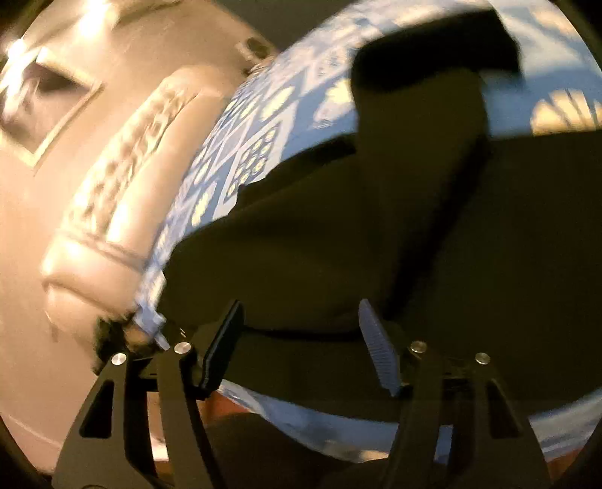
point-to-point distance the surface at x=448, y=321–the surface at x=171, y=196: 121.0 centimetres
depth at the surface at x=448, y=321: 10.4 centimetres
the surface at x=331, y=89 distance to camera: 34.8 centimetres
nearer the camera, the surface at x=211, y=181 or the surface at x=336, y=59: The surface at x=336, y=59
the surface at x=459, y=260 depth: 11.3 centimetres
